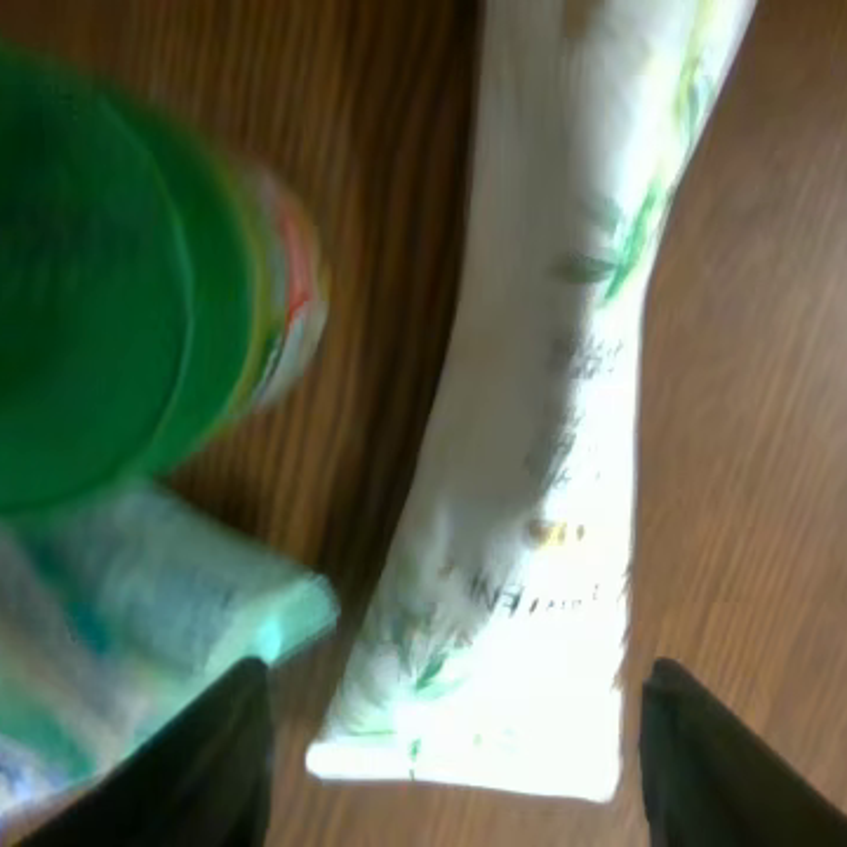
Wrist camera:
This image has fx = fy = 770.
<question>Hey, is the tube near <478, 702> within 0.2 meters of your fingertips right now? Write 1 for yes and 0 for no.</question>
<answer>1</answer>
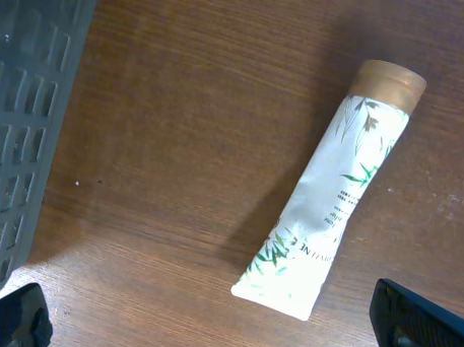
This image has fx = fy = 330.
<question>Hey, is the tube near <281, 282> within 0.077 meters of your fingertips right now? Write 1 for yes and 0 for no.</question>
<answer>0</answer>
